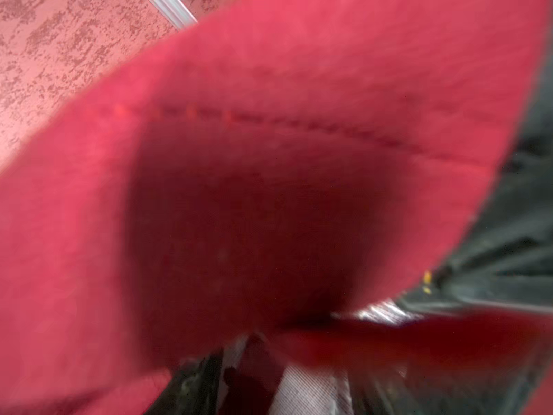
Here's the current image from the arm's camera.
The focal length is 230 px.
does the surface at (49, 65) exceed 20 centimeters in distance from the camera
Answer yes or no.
Yes.
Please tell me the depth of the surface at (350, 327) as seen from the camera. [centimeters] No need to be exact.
5 centimeters.
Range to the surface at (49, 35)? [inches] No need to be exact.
15 inches.
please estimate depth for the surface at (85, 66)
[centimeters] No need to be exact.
42 centimeters.
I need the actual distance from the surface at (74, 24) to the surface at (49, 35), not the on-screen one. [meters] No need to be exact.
0.05 meters.
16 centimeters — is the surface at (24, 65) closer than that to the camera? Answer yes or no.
No.
